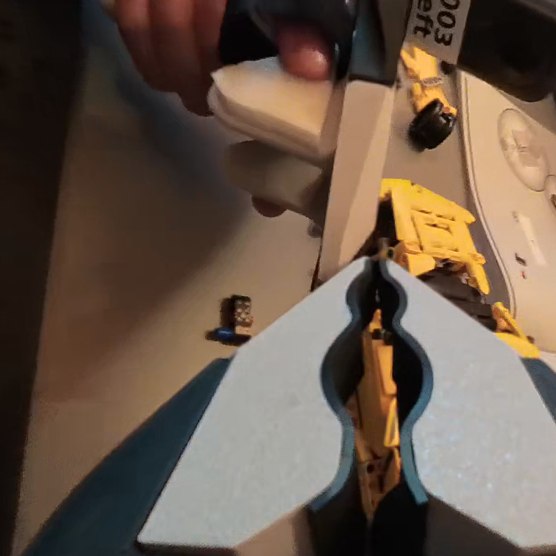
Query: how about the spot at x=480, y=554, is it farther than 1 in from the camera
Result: Yes.
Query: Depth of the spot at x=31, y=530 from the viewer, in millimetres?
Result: 184
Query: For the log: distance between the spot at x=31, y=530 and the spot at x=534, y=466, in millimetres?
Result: 177
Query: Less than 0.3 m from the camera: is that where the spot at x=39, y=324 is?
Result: Yes.
